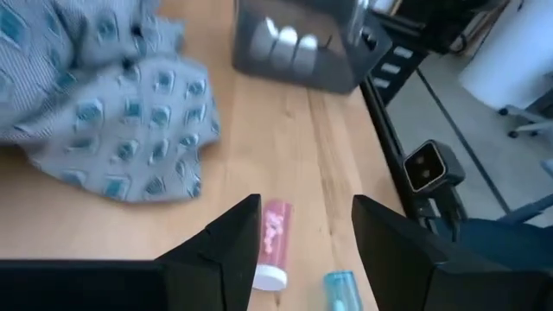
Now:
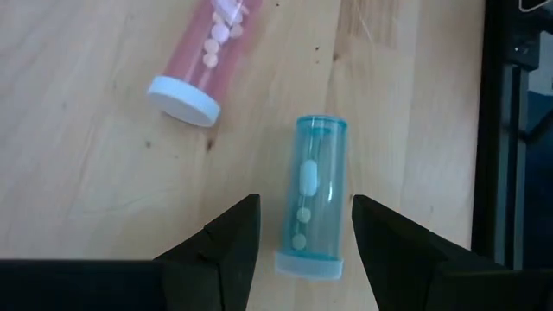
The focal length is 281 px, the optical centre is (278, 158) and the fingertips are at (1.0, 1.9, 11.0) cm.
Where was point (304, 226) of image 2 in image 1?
out of view
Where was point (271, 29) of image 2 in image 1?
[294, 225]
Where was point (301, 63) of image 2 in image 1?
[314, 240]
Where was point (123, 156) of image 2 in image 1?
out of view
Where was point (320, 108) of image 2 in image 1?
[333, 266]
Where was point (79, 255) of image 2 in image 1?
out of view
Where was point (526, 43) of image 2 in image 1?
[425, 205]
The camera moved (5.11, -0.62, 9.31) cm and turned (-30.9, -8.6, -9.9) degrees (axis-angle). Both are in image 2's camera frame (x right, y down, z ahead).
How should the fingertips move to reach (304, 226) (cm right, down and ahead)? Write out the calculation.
Same point in image 1: out of view, so can't triangulate
Estimated depth ≈ 11.2 cm
Right of the camera = (x − centre x) × depth ÷ focal length = (304 − 278) × 11.2 ÷ 281 = 1.0 cm
Down from the camera = (y − centre y) × depth ÷ focal length = (226 − 158) × 11.2 ÷ 281 = 2.7 cm
From the fingertips = (right, down, depth) − fingertips = (1.0, 2.7, 11.2) − (1.0, 1.9, 11.0) = (0.0, 0.8, 0.2) cm
Between the fingers? yes
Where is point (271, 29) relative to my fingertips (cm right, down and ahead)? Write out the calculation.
Same point in image 1: (294, 225)
Lens distortion: small
Corrected for the turn = (294, 225) rotated by (30.9, 8.6, 9.9) degrees = (340, 76)
Parallax in x = 340 − 271 = 69 px
Pixels from centre = 340 − 278 = 62 px
Depth = (focal length × move right − pixels from centre × move ahead) ÷ parallax = (281 × 5.11 − 62 × 9.31) ÷ 69 = (1435.91 − 577.22) ÷ 69 = 858.69 ÷ 69 = 12.4 cm
Right of the camera = (x − centre x) × depth ÷ focal length = (271 − 278) × 12.4 ÷ 281 = -0.3 cm
Down from the camera = (y − centre y) × depth ÷ focal length = (29 − 158) × 12.4 ÷ 281 = -5.7 cm
From the fingertips = (right, down, depth) − fingertips = (-0.3, -5.7, 12.4) − (1.0, 1.9, 11.0) = (-1.3, -7.6, 1.4) cm
Between the fingers? no
